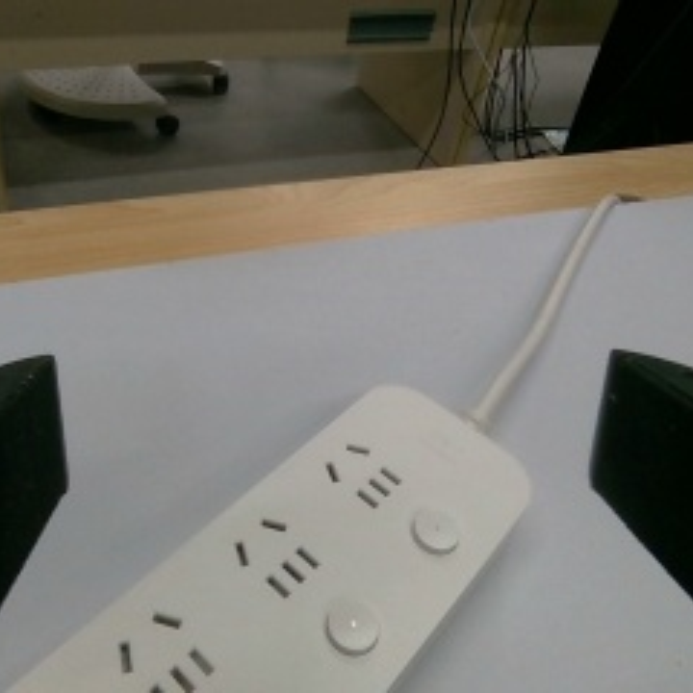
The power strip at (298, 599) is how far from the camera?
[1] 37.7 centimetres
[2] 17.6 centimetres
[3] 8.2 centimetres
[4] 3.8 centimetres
2
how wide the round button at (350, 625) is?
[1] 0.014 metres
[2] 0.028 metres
1
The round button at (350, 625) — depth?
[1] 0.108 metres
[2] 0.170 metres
2
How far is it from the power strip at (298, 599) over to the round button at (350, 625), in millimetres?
16 millimetres
